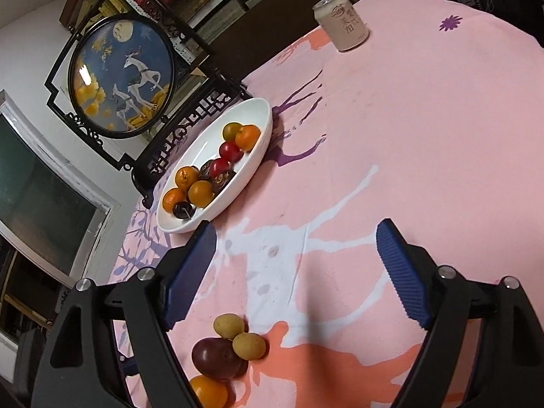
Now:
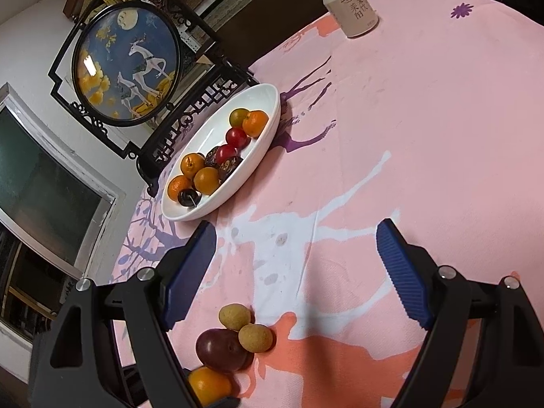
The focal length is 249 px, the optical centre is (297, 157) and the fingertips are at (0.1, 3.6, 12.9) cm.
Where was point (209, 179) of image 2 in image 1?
[203, 192]
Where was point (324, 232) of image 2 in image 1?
[314, 244]
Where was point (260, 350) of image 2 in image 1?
[254, 357]
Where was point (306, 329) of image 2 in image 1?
[297, 337]
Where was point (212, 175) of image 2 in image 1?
[206, 188]
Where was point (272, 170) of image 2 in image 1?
[264, 183]
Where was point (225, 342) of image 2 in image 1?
[220, 351]
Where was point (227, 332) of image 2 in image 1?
[221, 341]
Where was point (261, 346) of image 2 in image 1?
[254, 354]
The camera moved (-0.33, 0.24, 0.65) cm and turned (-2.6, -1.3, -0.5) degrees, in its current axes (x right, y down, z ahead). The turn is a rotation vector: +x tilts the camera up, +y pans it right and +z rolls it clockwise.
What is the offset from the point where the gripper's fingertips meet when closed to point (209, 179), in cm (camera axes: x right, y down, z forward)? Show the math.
Match in image 1: (203, 192)
Lens distortion: small
Corrected for the turn = (203, 192) rotated by (2.6, 1.3, 0.5) degrees = (210, 180)
Disparity in x = 210 - 209 = 1 px, too small to triangulate
Depth: about 29.7 cm
Right of the camera: about -11.1 cm
Down from the camera: about 2.8 cm
From the fingertips = (right, down, depth) - fingertips = (-11.1, 2.8, 29.7) - (0.1, 3.6, 12.9) = (-11.2, -0.8, 16.8) cm
Between the fingers? no
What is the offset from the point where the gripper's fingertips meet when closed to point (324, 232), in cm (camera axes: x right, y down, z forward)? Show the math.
Match in image 1: (314, 244)
Lens distortion: small
Corrected for the turn = (314, 244) rotated by (2.6, 1.3, 0.5) degrees = (319, 232)
Disparity in x = 319 - 324 = -5 px, too small to triangulate
Depth: about 18.3 cm
Right of the camera: about 2.0 cm
Down from the camera: about 5.7 cm
From the fingertips = (right, down, depth) - fingertips = (2.0, 5.7, 18.3) - (0.1, 3.6, 12.9) = (1.9, 2.1, 5.4) cm
Between the fingers? no
